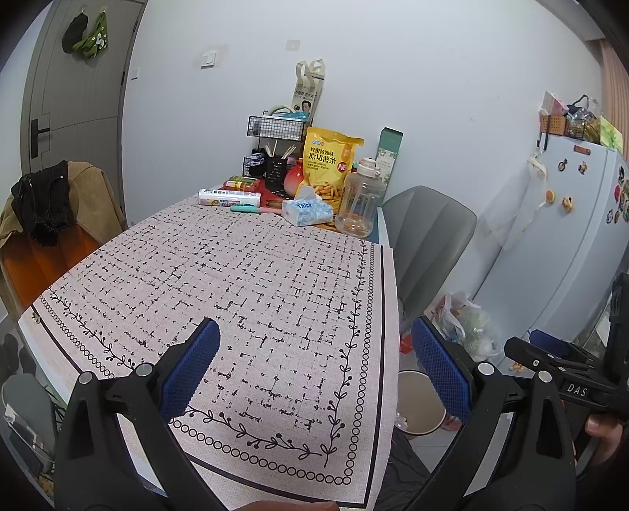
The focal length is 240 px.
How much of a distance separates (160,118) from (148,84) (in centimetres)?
31.0

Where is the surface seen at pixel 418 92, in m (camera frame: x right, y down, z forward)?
(0.461, -0.707, 0.824)

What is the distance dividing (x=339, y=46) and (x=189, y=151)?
1.00 metres

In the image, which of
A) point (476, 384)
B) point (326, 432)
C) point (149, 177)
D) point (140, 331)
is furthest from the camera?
point (149, 177)

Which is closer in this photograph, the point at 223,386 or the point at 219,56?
the point at 223,386

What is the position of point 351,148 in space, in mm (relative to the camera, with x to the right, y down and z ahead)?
(130, -358, 771)

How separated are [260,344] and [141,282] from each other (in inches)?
10.32

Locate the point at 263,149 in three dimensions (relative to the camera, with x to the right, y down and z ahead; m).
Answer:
(-0.245, -0.504, 1.083)

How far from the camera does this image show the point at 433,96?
0.81 m

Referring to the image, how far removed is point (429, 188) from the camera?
95.6 cm

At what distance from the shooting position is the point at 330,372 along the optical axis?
1.042 feet

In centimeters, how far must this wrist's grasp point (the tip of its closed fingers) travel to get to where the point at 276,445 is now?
20.7

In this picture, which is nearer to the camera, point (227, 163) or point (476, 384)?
point (476, 384)

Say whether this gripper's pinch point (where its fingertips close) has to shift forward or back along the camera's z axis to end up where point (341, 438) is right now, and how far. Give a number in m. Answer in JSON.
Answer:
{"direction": "forward", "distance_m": 0.099}

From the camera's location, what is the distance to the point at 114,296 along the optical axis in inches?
12.69

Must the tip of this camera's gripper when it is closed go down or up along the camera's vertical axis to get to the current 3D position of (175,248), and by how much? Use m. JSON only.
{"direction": "up", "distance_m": 0.046}

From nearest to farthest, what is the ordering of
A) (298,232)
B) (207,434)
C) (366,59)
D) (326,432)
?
1. (207,434)
2. (326,432)
3. (298,232)
4. (366,59)

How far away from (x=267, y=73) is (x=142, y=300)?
1.12 m

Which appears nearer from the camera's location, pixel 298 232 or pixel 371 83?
pixel 298 232

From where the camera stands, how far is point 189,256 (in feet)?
1.56

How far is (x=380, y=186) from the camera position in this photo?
659 mm

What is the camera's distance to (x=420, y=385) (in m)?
0.68

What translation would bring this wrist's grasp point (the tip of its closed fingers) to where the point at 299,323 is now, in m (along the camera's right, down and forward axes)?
(-0.023, 0.081, 0.258)

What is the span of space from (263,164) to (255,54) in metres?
0.61

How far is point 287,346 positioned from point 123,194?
6.479 ft

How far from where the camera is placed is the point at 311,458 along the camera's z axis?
203 millimetres

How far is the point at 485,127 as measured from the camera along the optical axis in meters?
0.80
